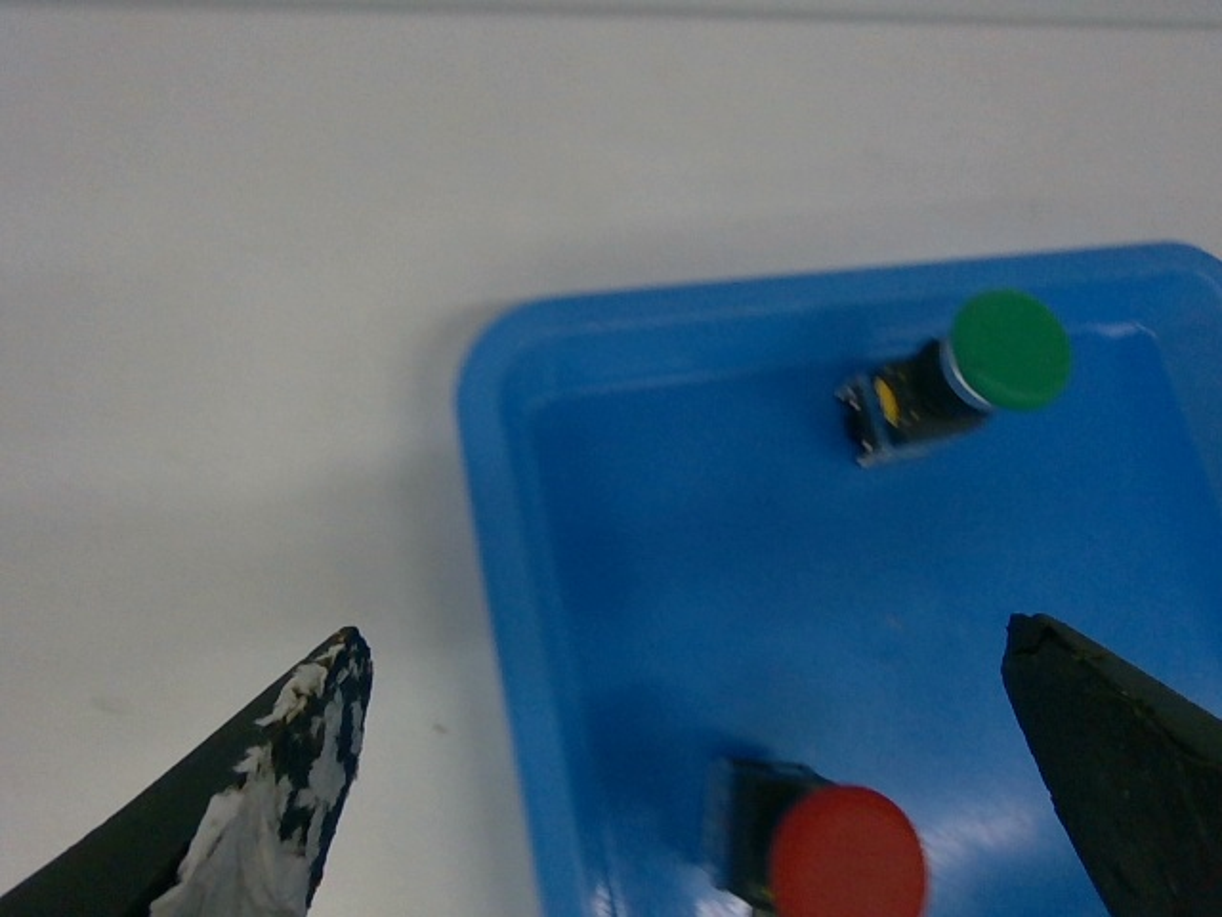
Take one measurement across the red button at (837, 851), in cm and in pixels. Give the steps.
Real size ≈ 3.6 cm
Endpoints: (772, 851), (921, 851)
Apparent size = 921 - 772 = 149 px
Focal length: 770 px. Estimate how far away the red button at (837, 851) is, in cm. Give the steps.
Distance from the camera = focal length · real size / apparent size = 770 · 3.6 / 149 = 18.6 cm
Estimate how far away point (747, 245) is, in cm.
29.7
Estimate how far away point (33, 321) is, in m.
0.235
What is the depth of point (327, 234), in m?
0.263
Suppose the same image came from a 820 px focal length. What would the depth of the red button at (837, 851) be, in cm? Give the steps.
Distance from the camera = focal length · real size / apparent size = 820 · 3.6 / 149 = 19.8 cm
